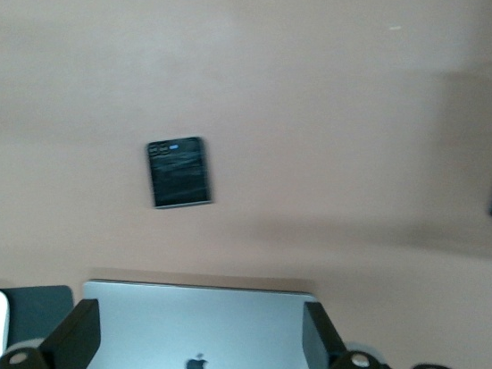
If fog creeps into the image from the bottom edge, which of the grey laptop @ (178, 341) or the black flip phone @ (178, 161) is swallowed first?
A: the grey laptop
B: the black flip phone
A
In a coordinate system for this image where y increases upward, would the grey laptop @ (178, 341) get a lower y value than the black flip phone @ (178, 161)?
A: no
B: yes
B
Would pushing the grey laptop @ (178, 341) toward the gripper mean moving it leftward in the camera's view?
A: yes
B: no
B
